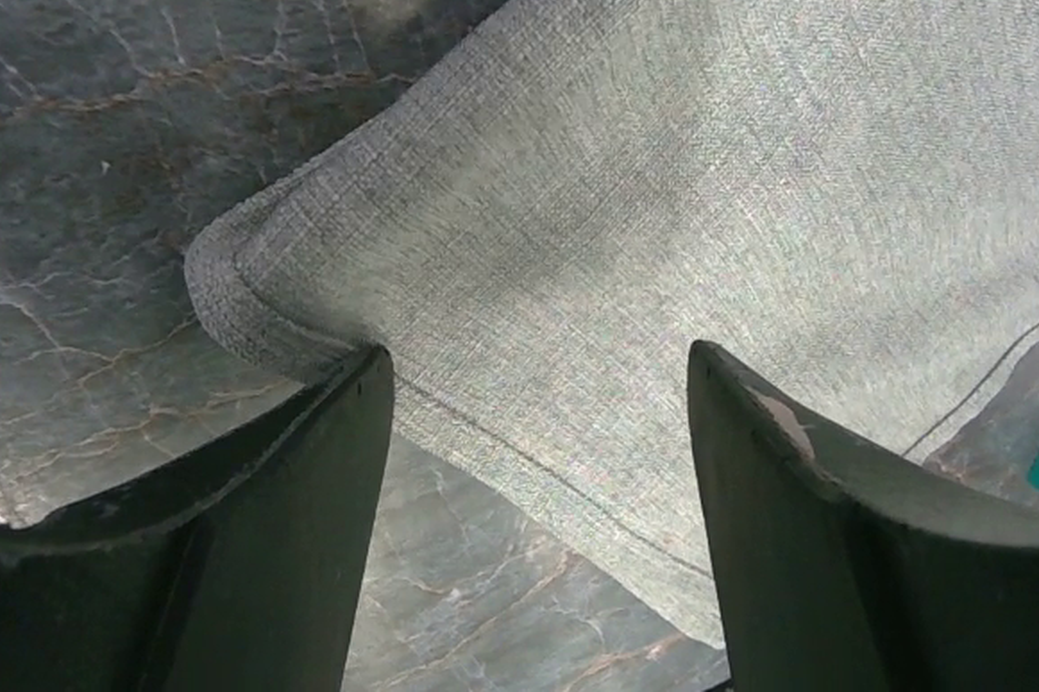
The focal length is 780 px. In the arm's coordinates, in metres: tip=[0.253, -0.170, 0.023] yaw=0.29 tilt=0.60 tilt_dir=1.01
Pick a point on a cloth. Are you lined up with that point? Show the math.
Cloth: at (780, 138)
Where the gripper would land if lowered straight down: (501, 326)
Gap right in the image ≈ 0.068 m
Gap up in the image ≈ 0.030 m
Image right, in the arm's axes = (cos(yaw), sin(yaw)) = (cos(0.29), sin(0.29)) = (0.958, 0.286)
Image up, in the arm's axes = (-sin(yaw), cos(yaw)) = (-0.286, 0.958)
Move = gap right * image right + gap up * image up = 0.068 * (0.958, 0.286) + 0.030 * (-0.286, 0.958) = (0.057, 0.048) m
New position = tip + move = (0.253, -0.170) + (0.057, 0.048) = (0.310, -0.122) m
Distance to move = sqrt(0.057^2 + 0.048^2) = 0.075 m
Lined up (within 0.02 m)? 0.075 >= 0.02, so no
